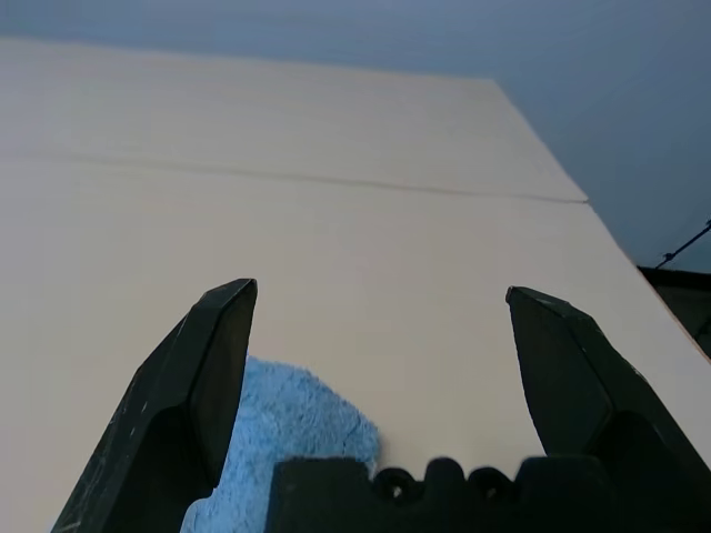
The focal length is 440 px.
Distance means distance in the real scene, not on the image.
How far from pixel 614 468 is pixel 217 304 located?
83 mm

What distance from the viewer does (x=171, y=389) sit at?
0.073 m

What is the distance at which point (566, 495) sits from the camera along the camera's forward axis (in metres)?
0.060

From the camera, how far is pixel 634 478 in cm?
7.3

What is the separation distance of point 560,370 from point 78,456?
0.750 ft

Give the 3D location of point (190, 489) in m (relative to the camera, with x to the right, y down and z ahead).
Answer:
(-0.029, 0.041, 0.080)

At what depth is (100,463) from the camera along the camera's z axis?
0.200 feet

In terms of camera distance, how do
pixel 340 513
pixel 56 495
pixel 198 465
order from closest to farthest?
pixel 340 513 < pixel 198 465 < pixel 56 495

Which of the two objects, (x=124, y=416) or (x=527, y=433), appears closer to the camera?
(x=124, y=416)

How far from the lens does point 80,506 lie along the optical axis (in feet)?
0.185

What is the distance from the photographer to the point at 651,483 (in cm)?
7.0

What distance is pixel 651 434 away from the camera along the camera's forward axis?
0.234 ft

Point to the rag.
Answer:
(283, 444)

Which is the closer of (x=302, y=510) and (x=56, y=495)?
(x=302, y=510)

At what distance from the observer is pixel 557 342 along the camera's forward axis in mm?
96

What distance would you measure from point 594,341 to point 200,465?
8.1 cm

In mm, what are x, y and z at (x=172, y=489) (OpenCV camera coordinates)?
(-30, 38, 74)
